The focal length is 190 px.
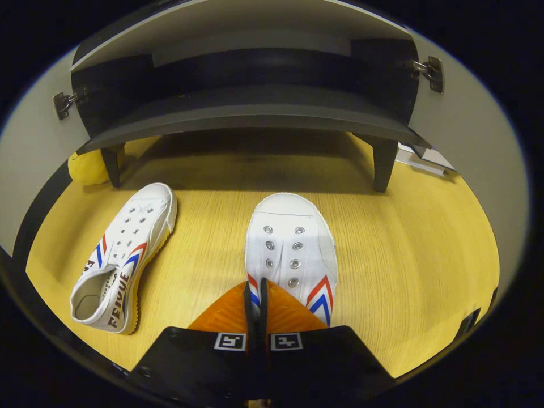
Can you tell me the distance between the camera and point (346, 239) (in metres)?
0.193

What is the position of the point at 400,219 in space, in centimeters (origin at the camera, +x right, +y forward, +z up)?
(18.7, 21.3, -2.3)

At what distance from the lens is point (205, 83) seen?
1.022 ft

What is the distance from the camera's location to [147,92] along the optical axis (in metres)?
0.267

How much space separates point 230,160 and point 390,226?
0.886 ft

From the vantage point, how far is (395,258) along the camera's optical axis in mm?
173

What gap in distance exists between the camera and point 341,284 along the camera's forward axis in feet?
0.515

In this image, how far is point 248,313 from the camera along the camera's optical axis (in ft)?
0.289

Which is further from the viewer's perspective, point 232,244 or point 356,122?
point 232,244

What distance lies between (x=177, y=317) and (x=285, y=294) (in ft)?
0.368

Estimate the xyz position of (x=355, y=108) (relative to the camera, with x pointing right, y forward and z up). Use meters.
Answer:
(0.107, 0.181, 0.136)

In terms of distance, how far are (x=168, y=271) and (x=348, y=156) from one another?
1.139ft

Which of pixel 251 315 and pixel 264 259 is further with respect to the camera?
pixel 264 259

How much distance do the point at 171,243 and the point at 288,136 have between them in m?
0.311

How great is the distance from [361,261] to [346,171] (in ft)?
0.549

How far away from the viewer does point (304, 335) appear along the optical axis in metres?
0.061

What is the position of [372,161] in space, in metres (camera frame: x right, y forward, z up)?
(0.194, 0.303, 0.092)

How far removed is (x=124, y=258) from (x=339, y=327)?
0.594 feet

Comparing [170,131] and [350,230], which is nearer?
[170,131]

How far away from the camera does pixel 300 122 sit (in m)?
0.149

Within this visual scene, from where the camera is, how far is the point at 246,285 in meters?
0.123

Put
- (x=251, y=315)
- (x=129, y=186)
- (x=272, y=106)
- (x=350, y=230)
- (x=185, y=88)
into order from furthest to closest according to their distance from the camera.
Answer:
(x=185, y=88) > (x=129, y=186) > (x=350, y=230) > (x=272, y=106) > (x=251, y=315)

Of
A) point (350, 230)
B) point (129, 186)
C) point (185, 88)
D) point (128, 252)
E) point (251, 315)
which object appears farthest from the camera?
point (185, 88)
